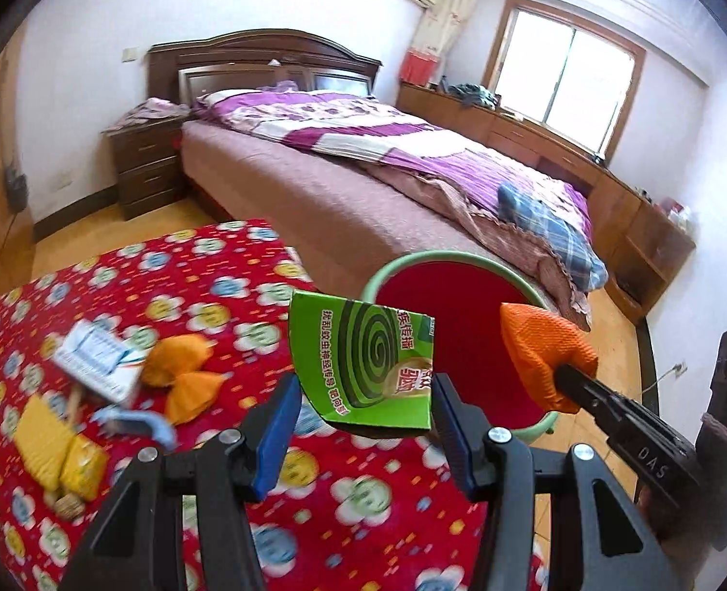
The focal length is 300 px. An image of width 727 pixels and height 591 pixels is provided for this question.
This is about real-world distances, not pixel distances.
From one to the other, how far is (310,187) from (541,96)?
3.04m

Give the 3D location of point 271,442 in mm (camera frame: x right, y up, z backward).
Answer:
(-27, -42, -76)

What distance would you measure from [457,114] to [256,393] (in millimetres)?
3145

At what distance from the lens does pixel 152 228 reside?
1.22m

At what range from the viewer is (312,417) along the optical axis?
0.20 m

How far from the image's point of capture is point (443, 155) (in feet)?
3.89

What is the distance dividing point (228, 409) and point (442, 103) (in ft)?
10.70

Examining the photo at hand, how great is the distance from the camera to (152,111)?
41.69 inches

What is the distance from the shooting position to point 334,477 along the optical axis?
171mm

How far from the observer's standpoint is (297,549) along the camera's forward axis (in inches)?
5.06

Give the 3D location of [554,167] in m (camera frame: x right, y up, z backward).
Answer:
(1.716, 1.173, -2.108)

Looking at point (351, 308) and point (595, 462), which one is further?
point (351, 308)

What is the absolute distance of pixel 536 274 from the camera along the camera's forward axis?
0.59 m

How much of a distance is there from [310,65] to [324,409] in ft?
8.35

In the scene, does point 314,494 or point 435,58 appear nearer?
point 314,494

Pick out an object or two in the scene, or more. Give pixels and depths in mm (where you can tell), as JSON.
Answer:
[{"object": "blue scrap", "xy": [140, 423], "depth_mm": 149}, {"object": "white carton", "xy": [96, 360]}, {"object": "red flowered tablecloth", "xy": [217, 283], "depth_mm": 283}, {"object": "green-rimmed red bin", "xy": [469, 321], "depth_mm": 390}, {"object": "bed", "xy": [370, 181], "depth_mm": 856}]

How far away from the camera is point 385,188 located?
0.83 m

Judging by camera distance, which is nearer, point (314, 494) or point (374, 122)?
point (314, 494)
